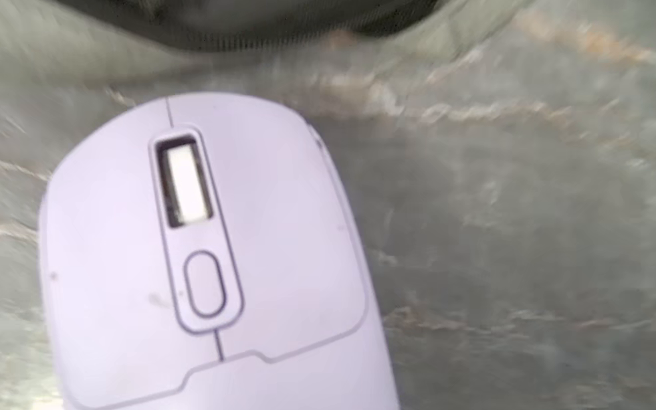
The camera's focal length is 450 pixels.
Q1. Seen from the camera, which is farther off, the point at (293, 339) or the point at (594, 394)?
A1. The point at (594, 394).

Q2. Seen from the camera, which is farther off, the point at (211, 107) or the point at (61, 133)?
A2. The point at (61, 133).

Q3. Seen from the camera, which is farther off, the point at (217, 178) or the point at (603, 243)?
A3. The point at (603, 243).

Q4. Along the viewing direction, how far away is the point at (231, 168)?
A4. 7.8 cm.

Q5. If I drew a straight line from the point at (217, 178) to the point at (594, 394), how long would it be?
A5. 15.1 cm.

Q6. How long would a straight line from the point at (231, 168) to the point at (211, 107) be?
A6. 1.3 cm.

